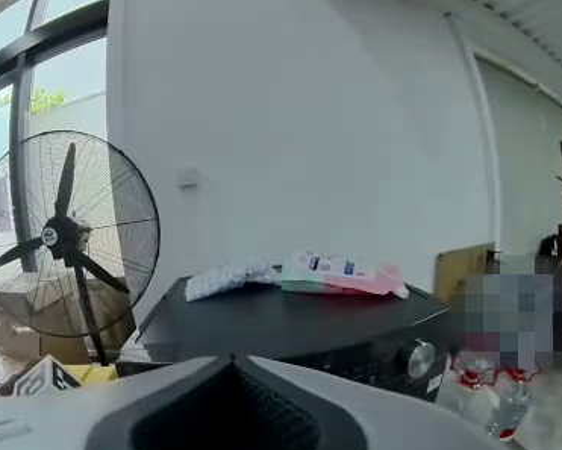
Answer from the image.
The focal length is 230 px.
<question>Compute the depth of the point at 53,182 in camera coordinates.</question>
<answer>59.7cm.</answer>
<question>Find the distance between the machine at pixel 287,320 and the camera.</question>
<answer>38.5cm.</answer>
<question>Looking at this photo, is the point at 270,340 farther from the camera than the point at 65,112?</question>
<answer>No.</answer>
<question>Depth of the point at 84,178 from the viewer?</question>
<answer>64.1cm.</answer>
<question>Farther one, the point at 276,281 or the point at 326,188?</question>
<answer>The point at 326,188.</answer>
